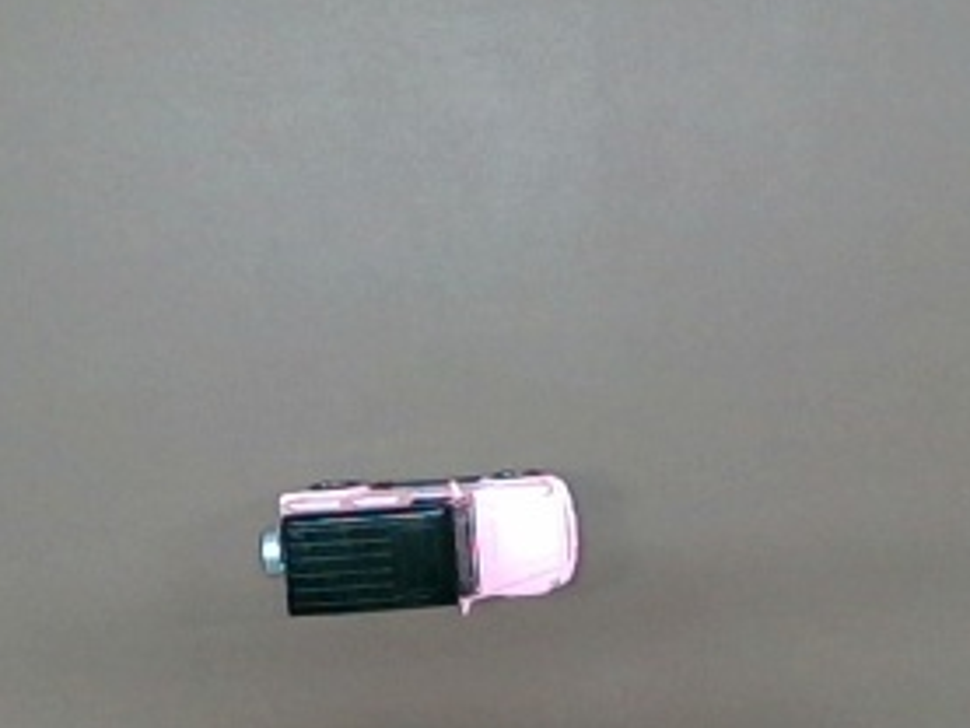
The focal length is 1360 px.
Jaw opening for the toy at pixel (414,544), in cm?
5.2
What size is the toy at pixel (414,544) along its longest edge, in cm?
13.0
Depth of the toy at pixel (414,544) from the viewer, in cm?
56.2
